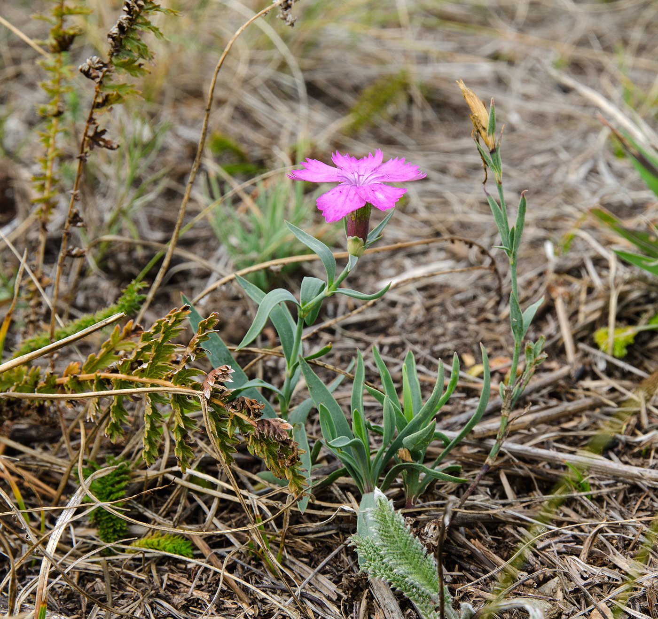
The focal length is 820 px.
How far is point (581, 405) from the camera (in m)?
0.283
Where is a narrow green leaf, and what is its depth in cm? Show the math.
Location: (477, 411)
Edges: (423, 487), (486, 351)
Size in the image = √((486 - 423)² + (487 - 351)²) = 150 px
Real size ≈ 4.3 cm
Depth = focal length · real size / size in the image = 820 · 4.3 / 150 = 23.5 cm
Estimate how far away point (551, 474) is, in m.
0.261
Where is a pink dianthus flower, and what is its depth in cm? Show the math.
Location: (356, 181)
Edges: (288, 176), (424, 177)
Size in the image = √((424 - 288)² + (177 - 176)²) = 136 px
Real size ≈ 3.5 cm
Depth = focal length · real size / size in the image = 820 · 3.5 / 136 = 21.1 cm
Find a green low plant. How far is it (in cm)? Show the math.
Location: (393, 429)
Edges: (321, 427), (472, 427)
Size in the image = 472 - 321 = 151 px
Real size ≈ 4.3 cm
Depth = focal length · real size / size in the image = 820 · 4.3 / 151 = 23.4 cm
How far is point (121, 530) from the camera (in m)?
0.244
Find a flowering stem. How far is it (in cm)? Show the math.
Location: (291, 368)
Edges: (281, 416), (300, 312)
Size in the image = √((300 - 281)² + (416 - 312)²) = 106 px
Real size ≈ 3.1 cm
Depth = focal length · real size / size in the image = 820 · 3.1 / 106 = 24.0 cm
